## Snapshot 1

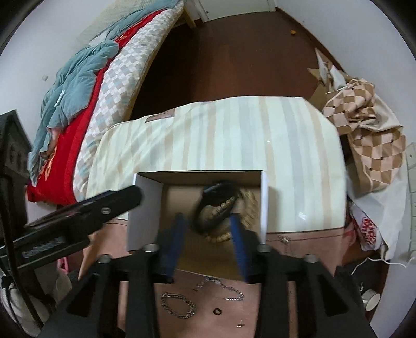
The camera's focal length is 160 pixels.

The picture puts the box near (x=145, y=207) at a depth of 0.23 metres.
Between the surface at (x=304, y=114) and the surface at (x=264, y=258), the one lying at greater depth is the surface at (x=304, y=114).
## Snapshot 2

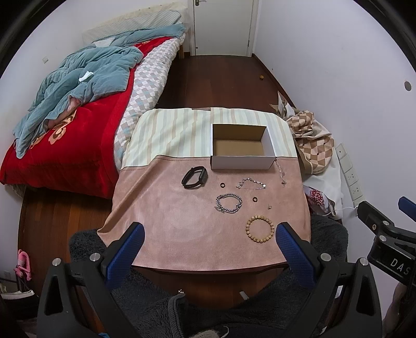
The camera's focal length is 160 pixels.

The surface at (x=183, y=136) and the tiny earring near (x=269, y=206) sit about 0.34 metres from each other.
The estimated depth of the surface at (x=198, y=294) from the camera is 0.65 metres.
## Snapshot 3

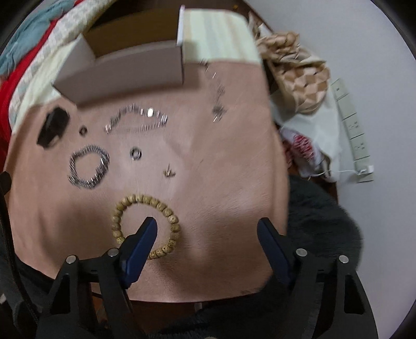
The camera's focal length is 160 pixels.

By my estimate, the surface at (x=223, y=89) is 0.19 metres from the camera.
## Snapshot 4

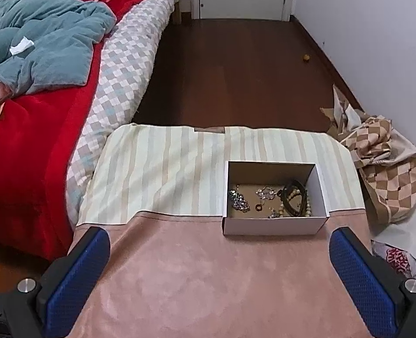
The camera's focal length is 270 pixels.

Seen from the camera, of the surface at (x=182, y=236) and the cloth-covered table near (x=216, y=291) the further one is the surface at (x=182, y=236).
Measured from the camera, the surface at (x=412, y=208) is 0.72 metres away.
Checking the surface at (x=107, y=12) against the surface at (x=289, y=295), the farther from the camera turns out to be the surface at (x=107, y=12).
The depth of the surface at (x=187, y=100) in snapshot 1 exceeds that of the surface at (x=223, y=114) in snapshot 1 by 0.66 metres.
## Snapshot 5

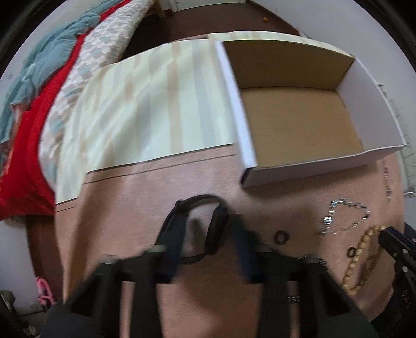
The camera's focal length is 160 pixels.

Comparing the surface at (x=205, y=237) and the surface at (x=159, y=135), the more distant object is the surface at (x=159, y=135).
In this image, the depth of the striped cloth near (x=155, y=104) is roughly 0.16 metres.
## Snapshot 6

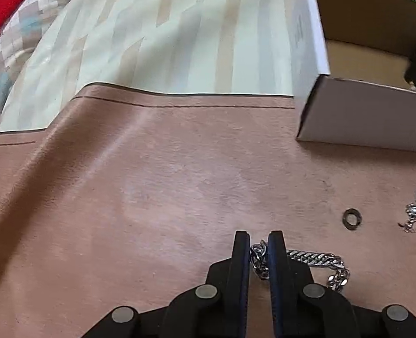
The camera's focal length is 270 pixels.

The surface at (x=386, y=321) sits 0.05 metres from the camera.
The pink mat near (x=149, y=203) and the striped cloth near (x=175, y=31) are 0.14 metres apart.
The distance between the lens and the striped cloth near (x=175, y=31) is 0.21 metres.
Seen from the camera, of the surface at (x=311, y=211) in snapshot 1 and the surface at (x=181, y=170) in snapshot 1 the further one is the surface at (x=181, y=170) in snapshot 1.
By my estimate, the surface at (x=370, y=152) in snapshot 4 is 0.83 metres from the camera.
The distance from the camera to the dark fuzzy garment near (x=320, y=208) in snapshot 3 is 0.20 metres.
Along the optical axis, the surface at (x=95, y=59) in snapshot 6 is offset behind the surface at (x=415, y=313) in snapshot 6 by 0.10 metres.
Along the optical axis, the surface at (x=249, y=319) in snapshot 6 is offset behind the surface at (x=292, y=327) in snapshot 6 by 0.08 metres.
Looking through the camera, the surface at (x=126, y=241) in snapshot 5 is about 0.14 metres away.
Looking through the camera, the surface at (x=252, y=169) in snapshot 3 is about 0.18 metres away.
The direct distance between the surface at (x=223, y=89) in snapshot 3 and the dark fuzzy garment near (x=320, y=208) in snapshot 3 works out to 0.22 metres.
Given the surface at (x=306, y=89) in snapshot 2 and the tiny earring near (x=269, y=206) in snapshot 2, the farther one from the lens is the surface at (x=306, y=89) in snapshot 2.
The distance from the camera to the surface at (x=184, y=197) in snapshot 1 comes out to 0.26 metres.
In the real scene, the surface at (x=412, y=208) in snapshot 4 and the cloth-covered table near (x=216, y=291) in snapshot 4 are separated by 0.75 metres, point to point.
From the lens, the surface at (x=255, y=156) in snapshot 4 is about 0.59 metres away.
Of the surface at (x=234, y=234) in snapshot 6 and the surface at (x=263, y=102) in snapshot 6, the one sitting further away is the surface at (x=263, y=102) in snapshot 6.
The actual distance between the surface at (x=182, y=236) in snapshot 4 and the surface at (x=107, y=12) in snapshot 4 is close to 0.94 metres.
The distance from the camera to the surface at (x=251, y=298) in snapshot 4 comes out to 0.41 metres.
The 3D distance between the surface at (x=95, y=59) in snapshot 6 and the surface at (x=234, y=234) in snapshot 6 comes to 0.19 metres.
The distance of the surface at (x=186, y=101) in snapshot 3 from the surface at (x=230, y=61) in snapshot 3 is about 0.10 metres.
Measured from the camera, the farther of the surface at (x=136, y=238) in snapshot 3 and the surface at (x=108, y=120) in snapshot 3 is the surface at (x=108, y=120) in snapshot 3.
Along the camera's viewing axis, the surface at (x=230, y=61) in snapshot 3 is 0.20 metres out.
